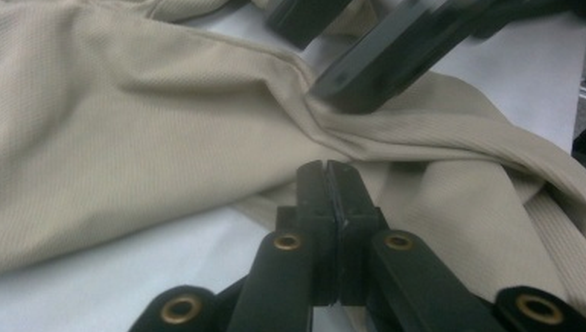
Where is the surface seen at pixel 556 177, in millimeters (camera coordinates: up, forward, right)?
(-3, 87, 70)

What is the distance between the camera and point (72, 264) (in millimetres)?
100

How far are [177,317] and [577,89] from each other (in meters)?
0.18

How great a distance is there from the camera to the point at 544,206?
3.61 inches

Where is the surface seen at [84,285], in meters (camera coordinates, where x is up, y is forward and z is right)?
(-0.037, 0.100, -0.064)

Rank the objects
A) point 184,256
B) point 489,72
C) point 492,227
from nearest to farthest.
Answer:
point 492,227 < point 184,256 < point 489,72

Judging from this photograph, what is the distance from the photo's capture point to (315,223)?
77mm

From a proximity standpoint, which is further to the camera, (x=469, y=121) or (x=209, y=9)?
(x=209, y=9)

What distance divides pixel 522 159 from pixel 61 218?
124 mm

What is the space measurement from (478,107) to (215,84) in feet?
0.29

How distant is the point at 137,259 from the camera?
103mm

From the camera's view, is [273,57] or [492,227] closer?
[492,227]

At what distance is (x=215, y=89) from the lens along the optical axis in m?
0.11

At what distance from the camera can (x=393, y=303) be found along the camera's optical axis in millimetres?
59

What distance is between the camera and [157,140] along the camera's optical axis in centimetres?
9.9

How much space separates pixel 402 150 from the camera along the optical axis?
9.5 centimetres

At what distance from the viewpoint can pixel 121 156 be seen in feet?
0.31

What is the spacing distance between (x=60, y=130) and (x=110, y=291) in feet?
0.17

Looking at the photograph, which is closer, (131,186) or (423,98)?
(131,186)

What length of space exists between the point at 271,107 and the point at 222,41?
29mm

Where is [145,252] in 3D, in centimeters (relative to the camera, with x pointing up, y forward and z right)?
(-2.7, 10.4, -4.7)

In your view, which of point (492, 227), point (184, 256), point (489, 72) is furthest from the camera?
point (489, 72)
